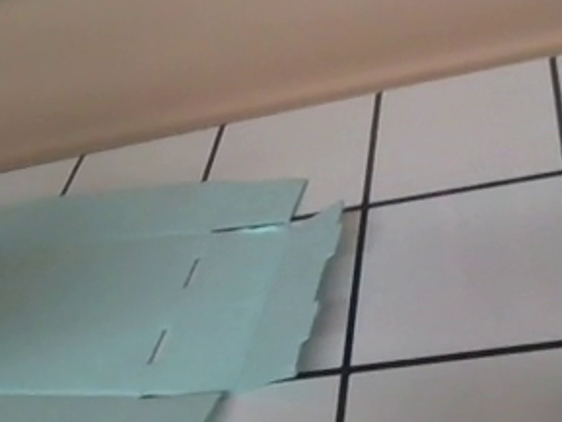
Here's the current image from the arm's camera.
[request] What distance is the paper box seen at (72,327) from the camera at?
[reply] The depth is 401 mm.
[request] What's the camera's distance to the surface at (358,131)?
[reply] Approximately 435 mm.
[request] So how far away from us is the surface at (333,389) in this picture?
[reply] 308 mm or so.
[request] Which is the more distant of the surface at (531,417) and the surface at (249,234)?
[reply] The surface at (249,234), I'd say.
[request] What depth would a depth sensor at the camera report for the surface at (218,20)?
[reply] 485 mm or so.
